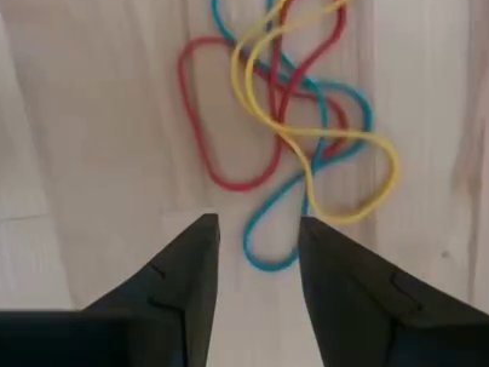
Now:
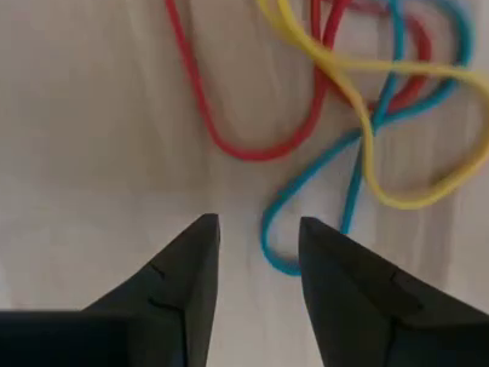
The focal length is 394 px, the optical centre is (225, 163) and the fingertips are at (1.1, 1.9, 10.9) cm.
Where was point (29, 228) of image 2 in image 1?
[90, 239]
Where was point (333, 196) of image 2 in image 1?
[291, 216]
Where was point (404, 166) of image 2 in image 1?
[336, 195]
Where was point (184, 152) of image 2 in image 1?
[192, 186]
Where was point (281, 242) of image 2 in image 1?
[257, 246]
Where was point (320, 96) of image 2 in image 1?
[277, 150]
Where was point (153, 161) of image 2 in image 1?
[171, 192]
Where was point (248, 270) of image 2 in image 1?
[236, 269]
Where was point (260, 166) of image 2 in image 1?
[241, 194]
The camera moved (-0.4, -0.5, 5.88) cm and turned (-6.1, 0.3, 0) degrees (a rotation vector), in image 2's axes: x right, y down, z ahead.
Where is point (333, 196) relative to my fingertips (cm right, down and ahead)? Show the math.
In image 1: (291, 216)
Lens distortion: small
Without the rotation = (291, 216) rotated by (6.1, -0.3, 0) degrees = (288, 174)
Disparity in x = 288 - 333 = -45 px
Pixels from centre = 288 - 225 = 63 px
Depth = (focal length · move right - pixels from centre · move ahead) / disparity = (394 · (-0.4) - 63 · 5.88) / (-45) = (-157.6 - 370.44) / (-45) = -528.04 / (-45) = 11.7 cm
Right of the camera = (x - centre x) · depth / focal length = (333 - 225) · 11.7 / 394 = 3.2 cm
Down from the camera = (y - centre y) · depth / focal length = (196 - 163) · 11.7 / 394 = 1.0 cm
From the fingertips = (right, down, depth) - fingertips = (3.2, 1.0, 11.7) - (1.1, 1.9, 10.9) = (2.1, -0.9, 0.8) cm
Between the fingers? maybe
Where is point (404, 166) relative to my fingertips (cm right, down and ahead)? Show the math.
In image 1: (336, 195)
Lens distortion: small
Without the rotation = (336, 195) rotated by (6.1, -0.3, 0) degrees = (333, 153)
Disparity in x = 333 - 404 = -71 px
Pixels from centre = 333 - 225 = 108 px
Depth = (focal length · move right - pixels from centre · move ahead) / disparity = (394 · (-0.4) - 108 · 5.88) / (-71) = (-157.6 - 635.04) / (-71) = -792.64 / (-71) = 11.2 cm
Right of the camera = (x - centre x) · depth / focal length = (404 - 225) · 11.2 / 394 = 5.1 cm
Down from the camera = (y - centre y) · depth / focal length = (166 - 163) · 11.2 / 394 = 0.1 cm
From the fingertips = (right, down, depth) - fingertips = (5.1, 0.1, 11.2) - (1.1, 1.9, 10.9) = (4.0, -1.8, 0.3) cm
Between the fingers? maybe
